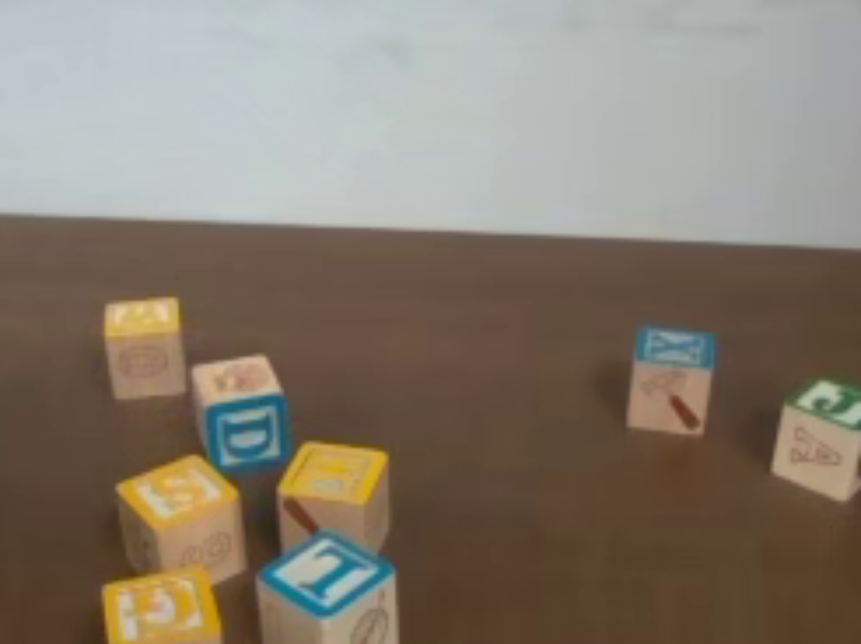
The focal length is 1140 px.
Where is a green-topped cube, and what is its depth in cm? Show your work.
Position in the image: (831, 439)
Endpoints: (817, 492), (844, 387)
Size in the image = √((844 - 817)² + (492 - 387)²) = 108 px
Actual size ≈ 4.0 cm
Depth = focal length · actual size / size in the image = 1140 · 4.0 / 108 = 42.2 cm
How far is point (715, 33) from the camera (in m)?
0.56
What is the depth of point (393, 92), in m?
0.60
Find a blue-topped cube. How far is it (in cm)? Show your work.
Position in the image: (677, 379)
Endpoints: (663, 433), (677, 329)
Size in the image = √((677 - 663)² + (433 - 329)²) = 105 px
Actual size ≈ 4.3 cm
Depth = focal length · actual size / size in the image = 1140 · 4.3 / 105 = 46.7 cm
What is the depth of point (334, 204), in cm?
63.2
